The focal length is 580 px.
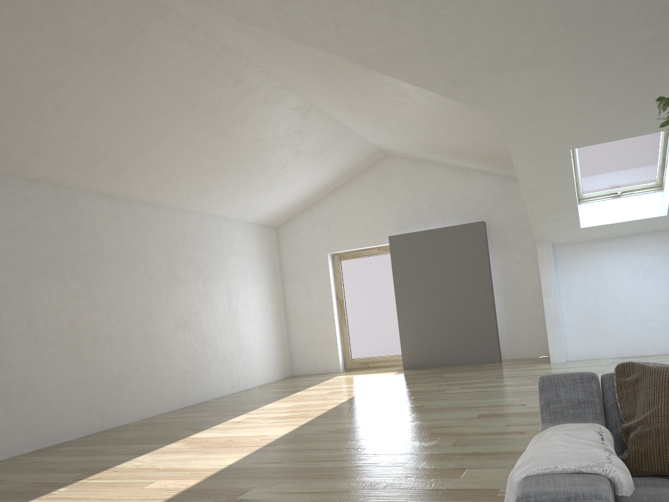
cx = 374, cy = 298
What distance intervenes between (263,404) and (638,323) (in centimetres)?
514

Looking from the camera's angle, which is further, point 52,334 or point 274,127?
point 274,127

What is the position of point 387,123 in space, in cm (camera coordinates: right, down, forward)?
(17, -224, 739)

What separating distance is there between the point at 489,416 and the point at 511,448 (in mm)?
1117

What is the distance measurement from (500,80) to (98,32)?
11.3 ft

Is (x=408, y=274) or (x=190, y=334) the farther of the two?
(x=408, y=274)

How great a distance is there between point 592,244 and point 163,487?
651cm

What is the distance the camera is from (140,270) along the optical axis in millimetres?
7412

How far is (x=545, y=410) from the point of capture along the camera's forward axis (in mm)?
1985

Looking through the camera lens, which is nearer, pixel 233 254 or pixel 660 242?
pixel 660 242

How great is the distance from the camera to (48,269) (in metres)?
6.15

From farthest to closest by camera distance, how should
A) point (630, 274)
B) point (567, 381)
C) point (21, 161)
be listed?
point (630, 274) → point (21, 161) → point (567, 381)

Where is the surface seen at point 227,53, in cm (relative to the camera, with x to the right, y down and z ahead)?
(-144, -240, 567)

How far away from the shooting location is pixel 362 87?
5912mm

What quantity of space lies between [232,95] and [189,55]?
93 cm

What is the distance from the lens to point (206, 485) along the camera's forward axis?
12.2ft

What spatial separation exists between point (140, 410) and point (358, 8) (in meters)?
5.25

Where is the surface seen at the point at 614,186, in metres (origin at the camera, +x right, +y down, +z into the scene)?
(3.12, -1.46, 7.53)

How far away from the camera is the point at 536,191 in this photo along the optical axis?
6.99 m

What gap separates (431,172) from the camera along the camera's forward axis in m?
9.77

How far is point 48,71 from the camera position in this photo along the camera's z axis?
4837mm

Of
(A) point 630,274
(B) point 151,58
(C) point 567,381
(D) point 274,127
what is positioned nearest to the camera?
(C) point 567,381

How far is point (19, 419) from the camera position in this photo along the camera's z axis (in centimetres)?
566
